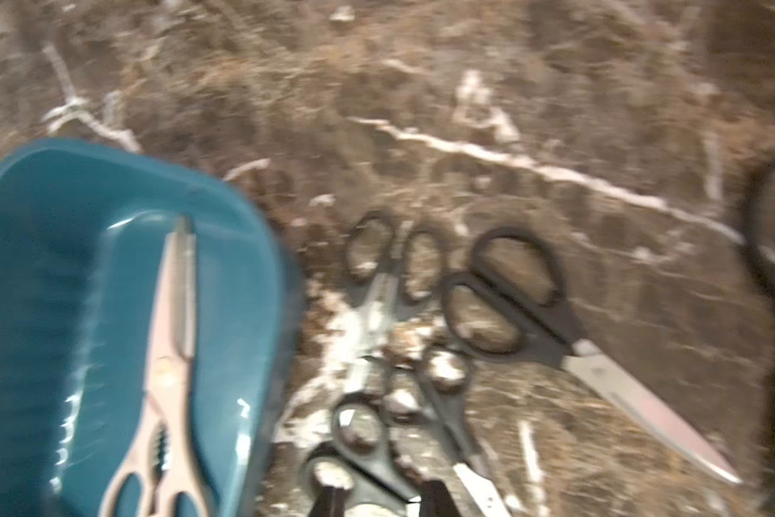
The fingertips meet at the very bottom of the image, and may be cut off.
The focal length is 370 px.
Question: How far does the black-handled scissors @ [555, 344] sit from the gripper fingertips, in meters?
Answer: 0.136

